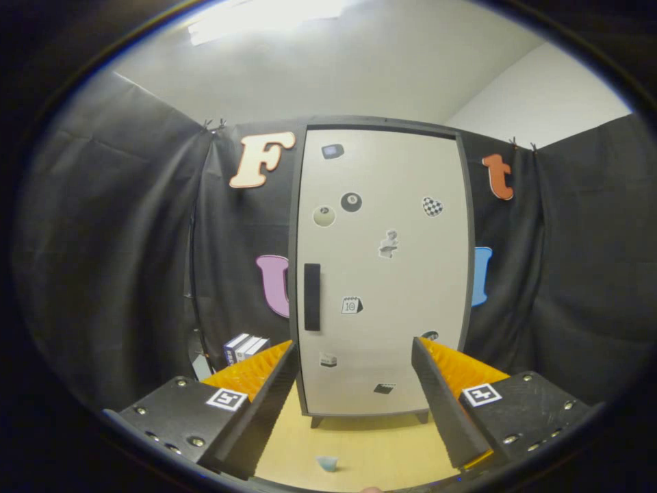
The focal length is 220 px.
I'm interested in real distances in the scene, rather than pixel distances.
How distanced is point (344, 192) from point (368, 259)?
0.16 m

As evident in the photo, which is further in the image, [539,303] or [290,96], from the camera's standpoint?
[290,96]

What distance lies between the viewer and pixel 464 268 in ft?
1.31

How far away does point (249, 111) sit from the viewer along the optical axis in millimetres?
2209

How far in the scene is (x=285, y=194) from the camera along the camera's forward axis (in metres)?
0.92

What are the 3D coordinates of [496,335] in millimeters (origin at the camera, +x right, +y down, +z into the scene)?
(864, 537, 841)

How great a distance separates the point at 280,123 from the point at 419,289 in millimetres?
1071

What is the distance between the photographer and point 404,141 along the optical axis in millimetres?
436

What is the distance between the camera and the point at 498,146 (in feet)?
2.83

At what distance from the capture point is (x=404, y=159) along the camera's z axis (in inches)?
16.92

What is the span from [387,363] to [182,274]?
92.8 cm

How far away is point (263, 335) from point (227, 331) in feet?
0.61

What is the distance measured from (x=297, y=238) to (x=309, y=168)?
0.17 m

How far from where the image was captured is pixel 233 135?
3.195 feet

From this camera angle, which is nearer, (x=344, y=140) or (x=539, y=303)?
(x=344, y=140)

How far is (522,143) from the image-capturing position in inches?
33.81

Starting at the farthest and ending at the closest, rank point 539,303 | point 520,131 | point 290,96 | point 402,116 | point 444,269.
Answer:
point 402,116, point 290,96, point 520,131, point 539,303, point 444,269

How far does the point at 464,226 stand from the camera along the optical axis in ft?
1.33

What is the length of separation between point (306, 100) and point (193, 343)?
111.19 inches

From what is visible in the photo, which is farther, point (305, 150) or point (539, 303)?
point (539, 303)

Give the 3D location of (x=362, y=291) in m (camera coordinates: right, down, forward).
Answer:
(0.063, 0.098, 0.416)

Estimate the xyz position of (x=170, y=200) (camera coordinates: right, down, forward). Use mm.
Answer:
(-714, -237, 805)

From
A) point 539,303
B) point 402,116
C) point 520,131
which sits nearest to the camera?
point 539,303
